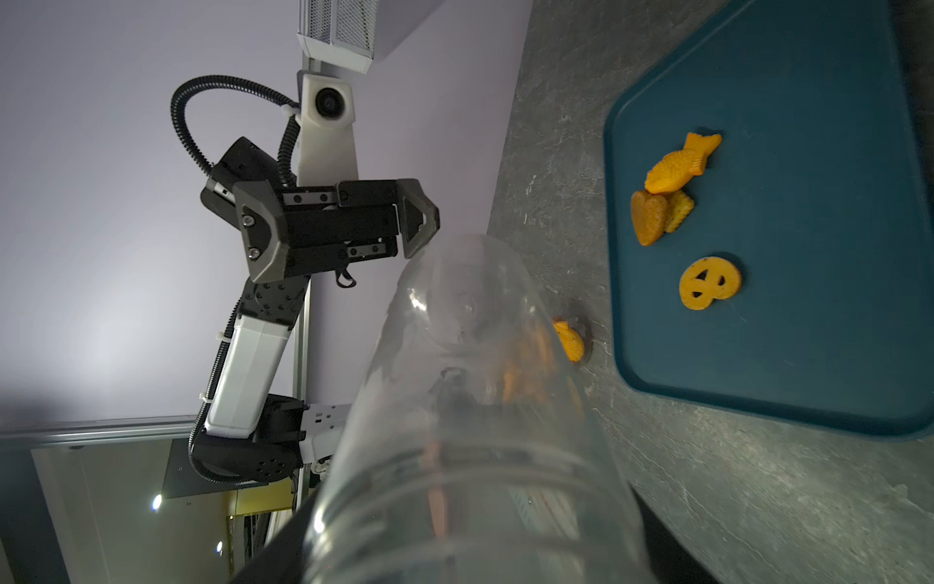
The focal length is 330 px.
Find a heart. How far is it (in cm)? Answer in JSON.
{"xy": [647, 205], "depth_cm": 31.2}
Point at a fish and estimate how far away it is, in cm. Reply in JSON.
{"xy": [682, 165], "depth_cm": 28.9}
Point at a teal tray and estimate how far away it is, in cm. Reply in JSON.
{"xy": [815, 349], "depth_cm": 21.3}
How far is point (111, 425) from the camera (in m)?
0.676
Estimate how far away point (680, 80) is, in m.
0.316
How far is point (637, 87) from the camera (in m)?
0.356
